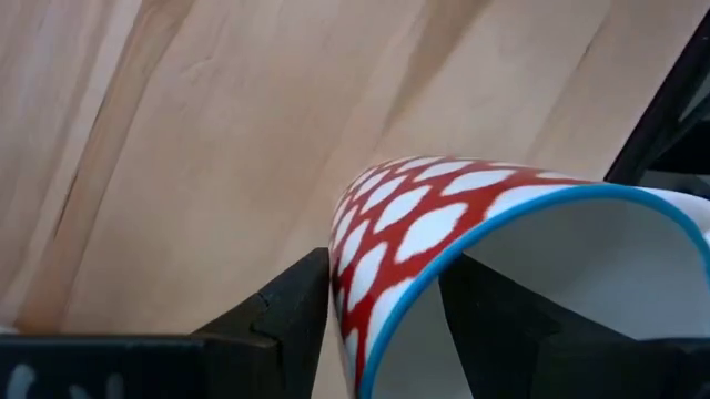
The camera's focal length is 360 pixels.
Suppose the arm on whichever side of the frame is closer handles the red-and-white patterned mug near (x=489, y=222). Is that the left-side arm? -> No
To tow the red-and-white patterned mug near (x=489, y=222) toward the nearer side edge of the picture, do you pull it left? -> No
